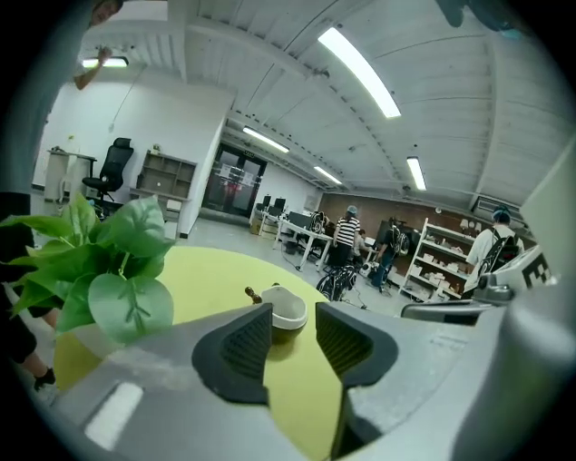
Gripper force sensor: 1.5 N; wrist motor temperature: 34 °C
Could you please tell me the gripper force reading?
1.5 N
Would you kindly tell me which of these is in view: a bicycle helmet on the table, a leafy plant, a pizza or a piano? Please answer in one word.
Plant
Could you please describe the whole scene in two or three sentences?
A wide-angle view looks past two dark gripper fingers towards a small pale container on a rounded yellow-green surface, with a leafy green plant to the left. Behind it is a large white-walled room with desks, office chairs, shelving and several people. Long bright lights hang from the ceiling.
Is the distance from the camera to the cup located at 288,309 greater than the distance to point 337,189? Answer yes or no.
no
Quick check: how far is point 309,130 from point 241,207?
approximately 3.15 m
what is distance between the cup located at 288,309 and point 337,189
approximately 5.20 m
Work out which of point 284,215 and point 288,191 is closer to the camera.
point 284,215
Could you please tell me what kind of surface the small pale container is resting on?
A rounded yellow-green tabletop
